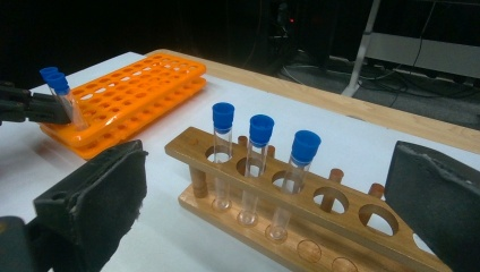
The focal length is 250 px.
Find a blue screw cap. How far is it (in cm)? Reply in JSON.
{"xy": [224, 109], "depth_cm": 18.4}
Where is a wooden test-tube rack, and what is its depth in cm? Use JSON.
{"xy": [332, 243], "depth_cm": 21.2}
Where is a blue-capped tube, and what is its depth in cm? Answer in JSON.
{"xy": [307, 141], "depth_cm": 15.4}
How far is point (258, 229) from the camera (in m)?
0.224
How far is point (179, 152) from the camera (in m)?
0.203
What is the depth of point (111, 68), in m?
0.548
